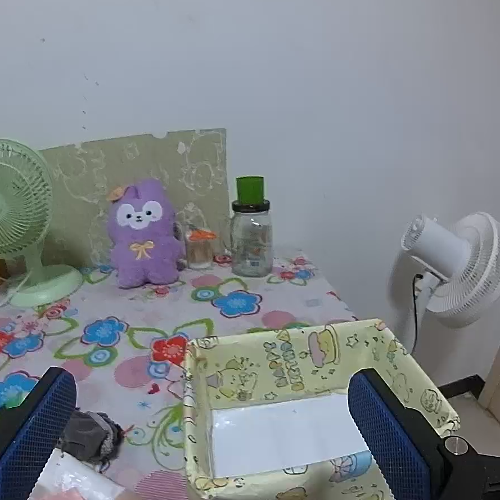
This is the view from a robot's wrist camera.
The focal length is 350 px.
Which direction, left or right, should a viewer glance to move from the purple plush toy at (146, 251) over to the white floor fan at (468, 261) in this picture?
Right
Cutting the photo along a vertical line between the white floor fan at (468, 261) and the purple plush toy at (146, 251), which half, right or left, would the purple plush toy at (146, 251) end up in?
Left
